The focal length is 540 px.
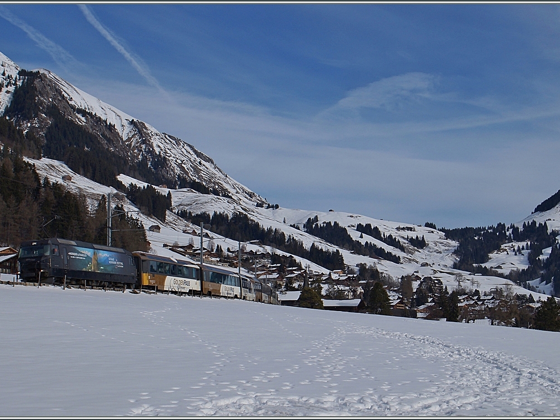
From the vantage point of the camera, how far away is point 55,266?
113 ft

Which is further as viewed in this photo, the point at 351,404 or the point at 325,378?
the point at 325,378

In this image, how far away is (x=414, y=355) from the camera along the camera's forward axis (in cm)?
1679

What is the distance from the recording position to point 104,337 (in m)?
15.7

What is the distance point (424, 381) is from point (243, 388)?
427cm

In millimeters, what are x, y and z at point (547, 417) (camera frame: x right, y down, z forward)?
(4354, 3377, 8664)

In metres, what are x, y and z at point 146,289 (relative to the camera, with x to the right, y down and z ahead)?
(-10.74, 6.44, 43.86)

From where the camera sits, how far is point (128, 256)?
136 ft

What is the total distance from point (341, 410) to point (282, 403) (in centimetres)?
99

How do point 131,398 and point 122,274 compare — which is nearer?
point 131,398

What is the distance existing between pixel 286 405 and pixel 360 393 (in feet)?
6.07

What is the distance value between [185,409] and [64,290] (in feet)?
84.4

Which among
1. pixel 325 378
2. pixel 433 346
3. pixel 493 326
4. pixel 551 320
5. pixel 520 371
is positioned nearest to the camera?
pixel 325 378

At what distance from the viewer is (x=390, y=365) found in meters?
14.1

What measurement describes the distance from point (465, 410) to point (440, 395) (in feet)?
3.69

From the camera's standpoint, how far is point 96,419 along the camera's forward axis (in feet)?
24.6

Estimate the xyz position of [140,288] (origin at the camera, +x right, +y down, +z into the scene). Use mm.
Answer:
(-11134, 6292, 43460)

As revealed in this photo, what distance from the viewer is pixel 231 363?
13035mm

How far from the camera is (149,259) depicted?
43.8 metres

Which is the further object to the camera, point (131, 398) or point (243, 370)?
point (243, 370)

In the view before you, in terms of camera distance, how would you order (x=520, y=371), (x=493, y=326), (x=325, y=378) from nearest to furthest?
1. (x=325, y=378)
2. (x=520, y=371)
3. (x=493, y=326)

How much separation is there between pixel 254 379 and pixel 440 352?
941cm

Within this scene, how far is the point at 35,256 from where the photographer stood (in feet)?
113
